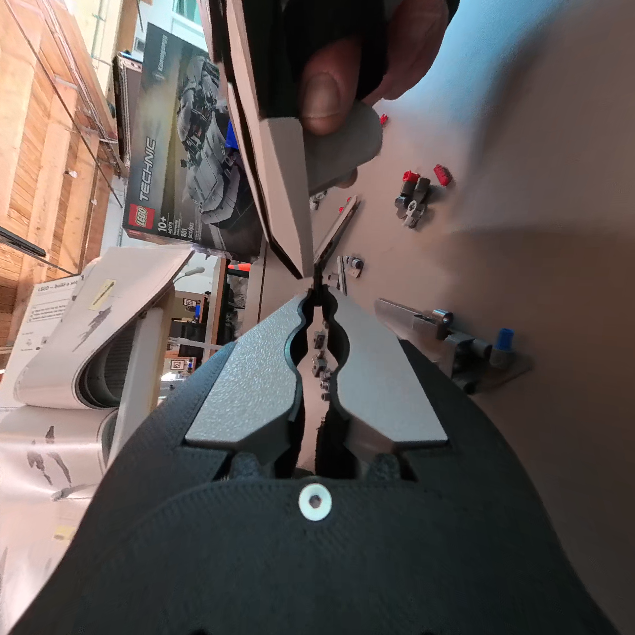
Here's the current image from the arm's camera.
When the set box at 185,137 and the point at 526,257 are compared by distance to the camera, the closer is the point at 526,257.
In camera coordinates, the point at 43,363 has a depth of 33.5 centimetres.
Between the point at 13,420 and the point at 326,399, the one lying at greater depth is the point at 13,420.
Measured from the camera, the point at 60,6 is 354.6 centimetres away.
